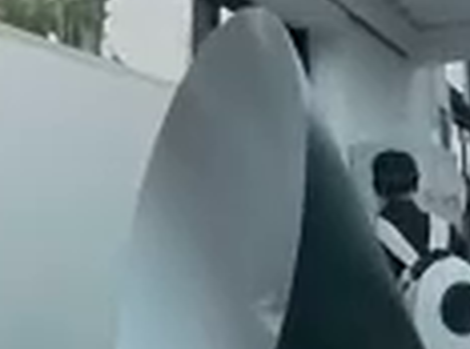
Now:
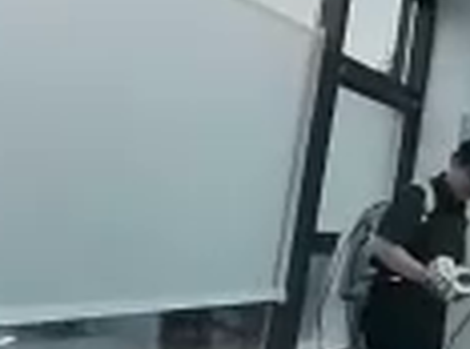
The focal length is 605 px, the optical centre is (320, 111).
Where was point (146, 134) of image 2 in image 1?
[31, 216]
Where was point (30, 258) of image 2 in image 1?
out of view
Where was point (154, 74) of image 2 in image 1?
[30, 155]
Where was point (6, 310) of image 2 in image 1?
out of view
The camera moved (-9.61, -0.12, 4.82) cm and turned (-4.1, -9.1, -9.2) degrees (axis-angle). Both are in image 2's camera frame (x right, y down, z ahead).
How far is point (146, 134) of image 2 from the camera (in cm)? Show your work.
Same point in image 1: (31, 216)
Lens distortion: too large to triangulate
Depth by eye ≈ 203.2 cm
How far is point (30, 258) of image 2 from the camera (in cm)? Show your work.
Same point in image 1: out of view, so can't triangulate
Depth by eye ≈ 167.7 cm
